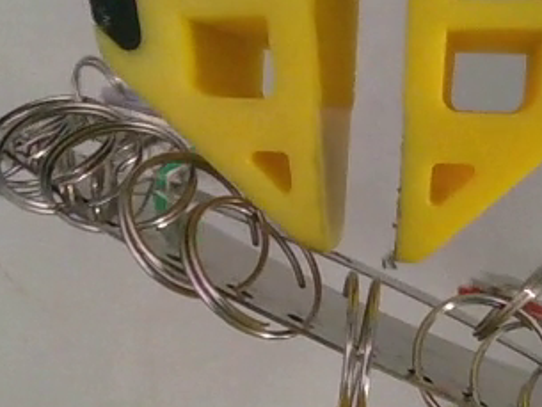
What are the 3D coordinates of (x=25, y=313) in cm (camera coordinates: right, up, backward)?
(-10.0, -4.5, -29.8)

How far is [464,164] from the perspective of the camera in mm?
80

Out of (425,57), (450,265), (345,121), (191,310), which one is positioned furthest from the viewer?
(191,310)

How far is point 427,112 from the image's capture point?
7.6cm

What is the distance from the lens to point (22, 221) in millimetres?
303

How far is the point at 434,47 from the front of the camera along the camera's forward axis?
72mm

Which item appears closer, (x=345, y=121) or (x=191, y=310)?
(x=345, y=121)

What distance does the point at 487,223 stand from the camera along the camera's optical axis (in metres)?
0.241

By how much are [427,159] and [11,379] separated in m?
0.262

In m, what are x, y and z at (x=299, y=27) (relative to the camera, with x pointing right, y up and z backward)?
(0.003, 0.019, -0.077)

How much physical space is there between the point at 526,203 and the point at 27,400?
8.31 inches

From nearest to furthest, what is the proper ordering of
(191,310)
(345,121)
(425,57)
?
(425,57) → (345,121) → (191,310)

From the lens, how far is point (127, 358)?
28.1 cm

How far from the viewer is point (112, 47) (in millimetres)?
83

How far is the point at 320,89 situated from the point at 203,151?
17 millimetres

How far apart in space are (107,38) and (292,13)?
0.022m

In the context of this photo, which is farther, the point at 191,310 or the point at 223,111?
the point at 191,310

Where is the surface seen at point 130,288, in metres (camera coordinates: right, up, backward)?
(-0.055, -0.034, -0.284)

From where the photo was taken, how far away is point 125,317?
0.283 metres

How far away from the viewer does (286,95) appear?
81 mm

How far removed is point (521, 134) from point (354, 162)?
0.603 feet

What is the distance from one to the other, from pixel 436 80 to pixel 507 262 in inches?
7.06

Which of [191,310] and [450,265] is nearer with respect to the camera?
[450,265]
